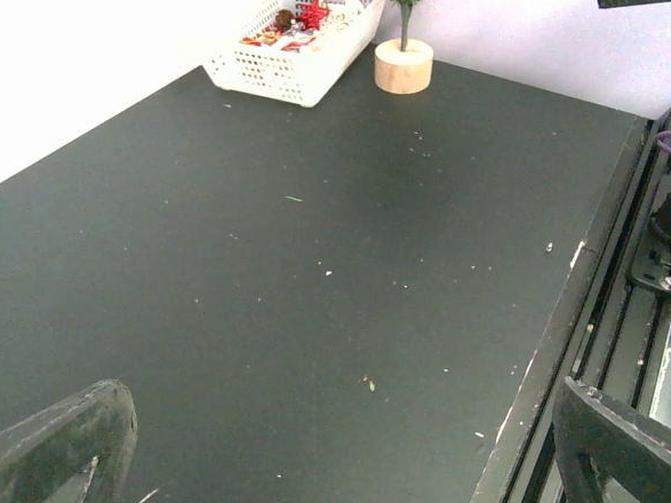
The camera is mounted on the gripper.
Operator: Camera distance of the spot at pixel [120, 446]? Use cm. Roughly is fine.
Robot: 9 cm
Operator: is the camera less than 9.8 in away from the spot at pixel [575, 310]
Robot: no
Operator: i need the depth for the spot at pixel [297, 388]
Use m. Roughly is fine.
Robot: 0.41 m
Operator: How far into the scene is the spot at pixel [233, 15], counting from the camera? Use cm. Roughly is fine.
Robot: 84 cm
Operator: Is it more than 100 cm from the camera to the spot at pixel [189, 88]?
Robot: no
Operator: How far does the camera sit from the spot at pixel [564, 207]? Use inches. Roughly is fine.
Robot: 22 in
